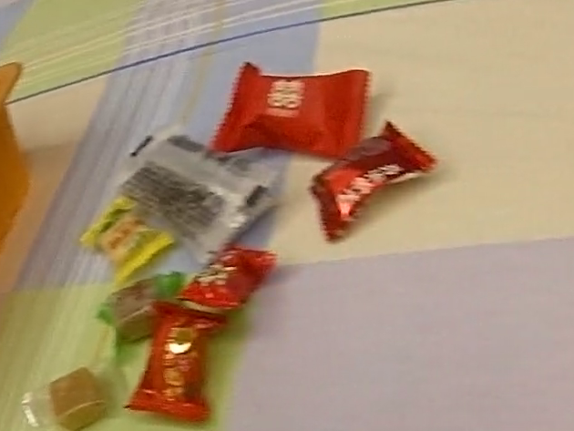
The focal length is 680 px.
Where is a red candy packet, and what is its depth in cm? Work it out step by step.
Position in the image: (230, 279)
Edge pixels: (198, 307), (264, 251)
Size in the image = √((264 - 198)² + (307 - 251)²) = 87 px
Physical size ≈ 3.5 cm
Distance from the camera = focal length · physical size / size in the image = 680 · 3.5 / 87 = 27.4 cm
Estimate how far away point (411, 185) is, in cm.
28.2
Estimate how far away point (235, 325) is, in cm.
27.3
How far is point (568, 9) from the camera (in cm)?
30.9
